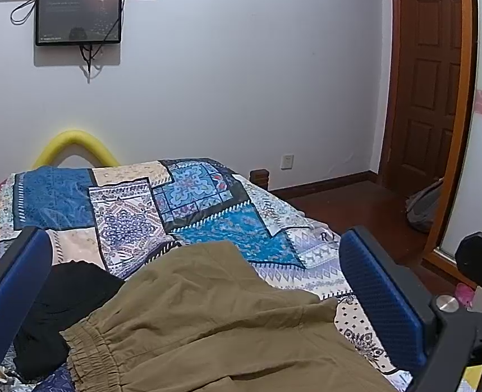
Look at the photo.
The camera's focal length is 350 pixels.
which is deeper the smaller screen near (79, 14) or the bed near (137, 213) The smaller screen
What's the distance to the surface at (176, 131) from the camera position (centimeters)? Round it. About 173 centimeters
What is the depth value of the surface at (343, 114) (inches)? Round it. About 90 inches
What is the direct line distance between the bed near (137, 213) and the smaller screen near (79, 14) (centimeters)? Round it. About 98 centimeters
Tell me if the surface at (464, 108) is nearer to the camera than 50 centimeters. No
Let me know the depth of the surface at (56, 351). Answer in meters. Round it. About 0.44 meters
